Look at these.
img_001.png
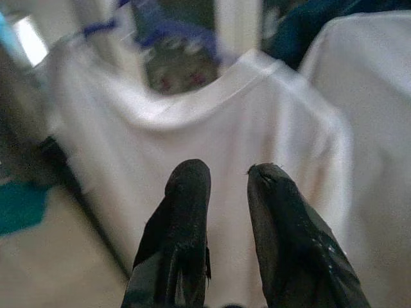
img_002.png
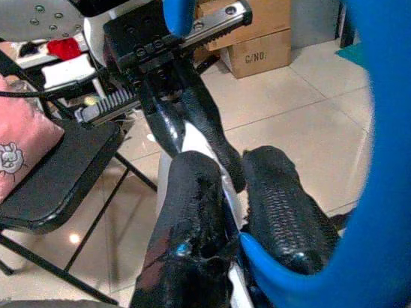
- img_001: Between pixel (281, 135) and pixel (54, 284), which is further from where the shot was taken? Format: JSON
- {"value": "pixel (54, 284)"}
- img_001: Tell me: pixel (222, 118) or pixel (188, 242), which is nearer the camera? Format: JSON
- {"value": "pixel (188, 242)"}
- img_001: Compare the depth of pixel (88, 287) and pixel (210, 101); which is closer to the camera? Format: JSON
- {"value": "pixel (210, 101)"}
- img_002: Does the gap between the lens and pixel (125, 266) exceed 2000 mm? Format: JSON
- {"value": false}
